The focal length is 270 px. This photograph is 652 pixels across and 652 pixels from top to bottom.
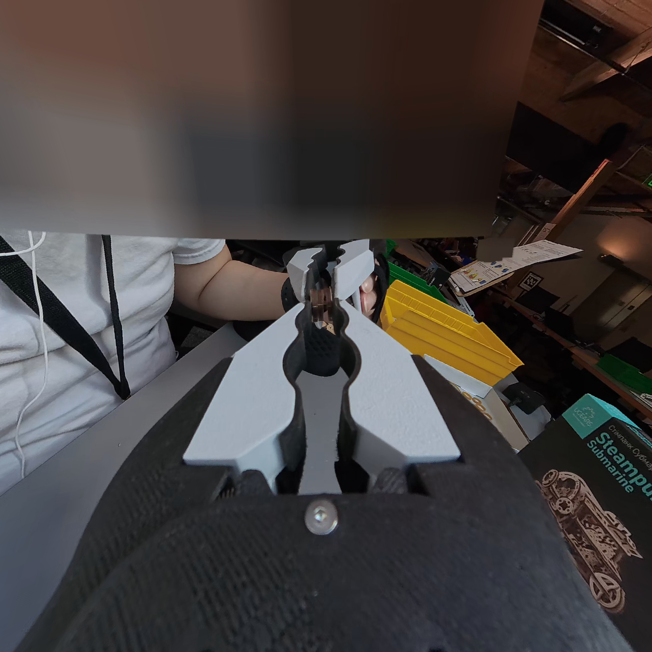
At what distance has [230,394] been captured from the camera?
80 mm

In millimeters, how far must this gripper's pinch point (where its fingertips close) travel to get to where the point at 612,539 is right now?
346

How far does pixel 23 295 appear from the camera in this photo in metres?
0.173

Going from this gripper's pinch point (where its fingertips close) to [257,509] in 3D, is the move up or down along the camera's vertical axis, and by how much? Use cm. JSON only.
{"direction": "down", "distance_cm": 4.8}

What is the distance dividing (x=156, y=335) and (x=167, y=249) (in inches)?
4.32

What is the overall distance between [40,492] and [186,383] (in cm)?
13.5

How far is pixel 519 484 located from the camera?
59 mm

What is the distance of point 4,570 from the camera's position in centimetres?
15.2

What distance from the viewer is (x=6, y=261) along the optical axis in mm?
159

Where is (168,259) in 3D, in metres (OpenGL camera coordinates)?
(-0.186, 0.079, -0.324)

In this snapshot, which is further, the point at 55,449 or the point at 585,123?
the point at 585,123

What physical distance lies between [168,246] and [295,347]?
273 millimetres

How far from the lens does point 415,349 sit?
0.598m

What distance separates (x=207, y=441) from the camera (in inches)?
2.65

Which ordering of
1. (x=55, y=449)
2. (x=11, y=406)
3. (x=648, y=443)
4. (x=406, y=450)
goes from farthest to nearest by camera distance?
(x=648, y=443), (x=55, y=449), (x=11, y=406), (x=406, y=450)

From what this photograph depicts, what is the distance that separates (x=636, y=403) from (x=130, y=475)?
2215mm

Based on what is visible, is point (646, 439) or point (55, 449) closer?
point (55, 449)

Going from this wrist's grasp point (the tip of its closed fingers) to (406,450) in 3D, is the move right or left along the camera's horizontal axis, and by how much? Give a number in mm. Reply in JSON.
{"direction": "right", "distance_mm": 21}

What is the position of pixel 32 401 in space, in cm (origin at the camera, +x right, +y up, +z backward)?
(-22.5, -5.8, -21.0)

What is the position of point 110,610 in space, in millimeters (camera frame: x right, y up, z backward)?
(-31, -42, -40)

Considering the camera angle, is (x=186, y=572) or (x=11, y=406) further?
(x=11, y=406)

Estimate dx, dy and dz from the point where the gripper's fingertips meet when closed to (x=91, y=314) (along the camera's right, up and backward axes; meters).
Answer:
(-0.197, -0.003, -0.078)

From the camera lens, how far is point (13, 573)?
152 mm

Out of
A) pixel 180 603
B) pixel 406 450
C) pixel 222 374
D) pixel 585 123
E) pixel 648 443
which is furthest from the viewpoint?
pixel 585 123

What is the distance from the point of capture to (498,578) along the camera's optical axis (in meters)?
0.043

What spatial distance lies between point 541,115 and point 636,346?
3481mm

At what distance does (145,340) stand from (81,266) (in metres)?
0.122
